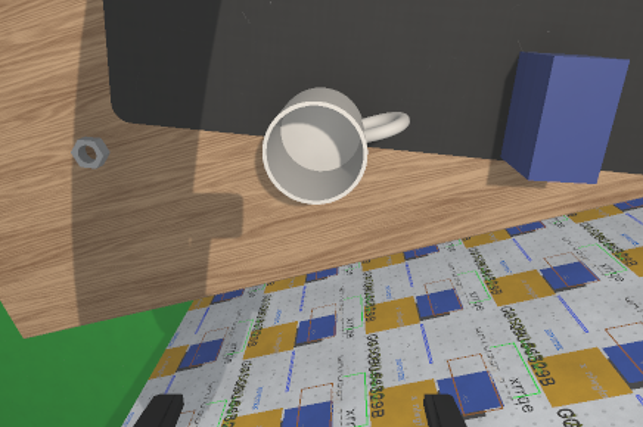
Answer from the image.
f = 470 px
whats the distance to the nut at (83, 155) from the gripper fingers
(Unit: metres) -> The fingertips are 0.384 m from the nut at (83, 155).
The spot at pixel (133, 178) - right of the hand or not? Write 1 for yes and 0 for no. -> 0
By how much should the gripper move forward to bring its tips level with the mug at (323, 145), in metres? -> Roughly 0.309 m ahead of the tips.
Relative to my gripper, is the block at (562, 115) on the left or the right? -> From what I can see, right.
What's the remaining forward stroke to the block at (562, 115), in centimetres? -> Around 23.7 cm forward.
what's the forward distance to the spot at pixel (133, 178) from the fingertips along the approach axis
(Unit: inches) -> 12.5 in more.
